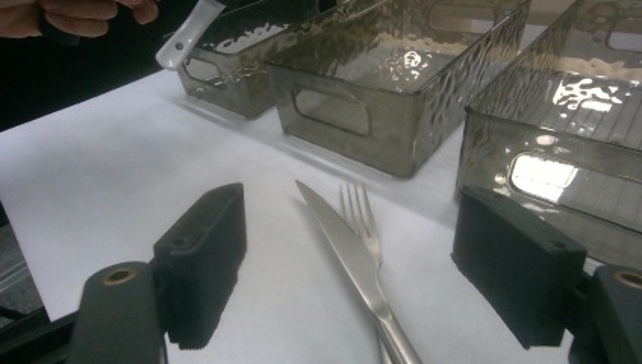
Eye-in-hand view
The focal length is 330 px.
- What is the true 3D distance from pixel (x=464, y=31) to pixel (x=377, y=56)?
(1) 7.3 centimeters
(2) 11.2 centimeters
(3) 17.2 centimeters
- (2) 11.2 centimeters
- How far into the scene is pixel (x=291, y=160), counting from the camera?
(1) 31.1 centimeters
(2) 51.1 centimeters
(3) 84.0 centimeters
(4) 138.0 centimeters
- (1) 31.1 centimeters
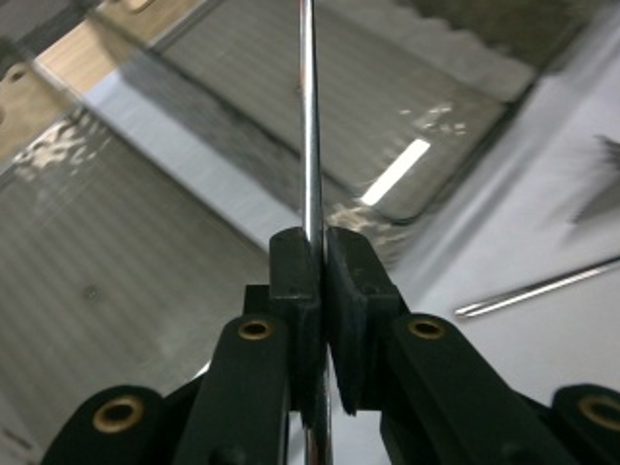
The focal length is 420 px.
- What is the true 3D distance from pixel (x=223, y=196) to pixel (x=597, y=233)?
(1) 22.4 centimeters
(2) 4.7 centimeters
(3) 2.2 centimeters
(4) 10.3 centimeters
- (1) 22.4 centimeters
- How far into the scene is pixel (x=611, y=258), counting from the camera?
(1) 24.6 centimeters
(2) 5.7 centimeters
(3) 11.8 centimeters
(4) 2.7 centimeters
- (1) 24.6 centimeters
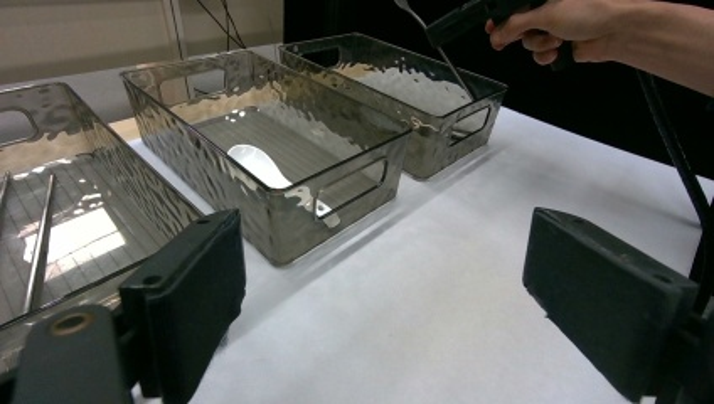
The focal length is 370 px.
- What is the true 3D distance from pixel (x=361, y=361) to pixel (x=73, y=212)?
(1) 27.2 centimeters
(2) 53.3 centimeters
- (1) 27.2 centimeters
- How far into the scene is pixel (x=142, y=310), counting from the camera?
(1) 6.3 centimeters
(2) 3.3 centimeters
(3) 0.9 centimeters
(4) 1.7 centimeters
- (1) 6.3 centimeters
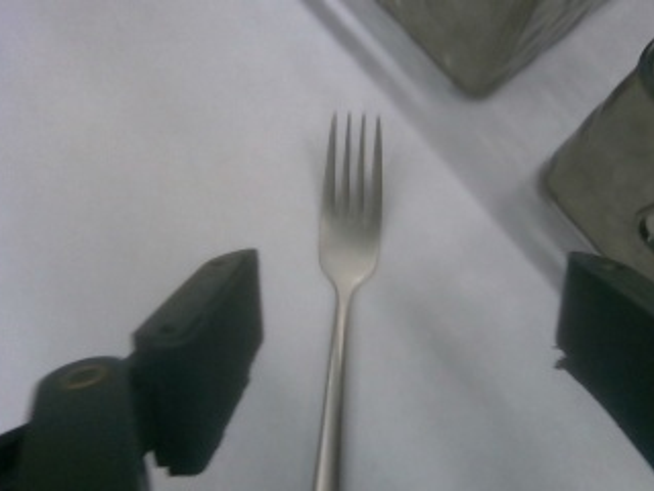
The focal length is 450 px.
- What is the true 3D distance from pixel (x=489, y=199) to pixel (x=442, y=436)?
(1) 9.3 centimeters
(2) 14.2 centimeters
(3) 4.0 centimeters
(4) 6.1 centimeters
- (1) 9.3 centimeters
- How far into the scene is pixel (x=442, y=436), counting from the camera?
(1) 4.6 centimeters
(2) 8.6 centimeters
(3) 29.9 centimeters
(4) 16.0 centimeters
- (4) 16.0 centimeters
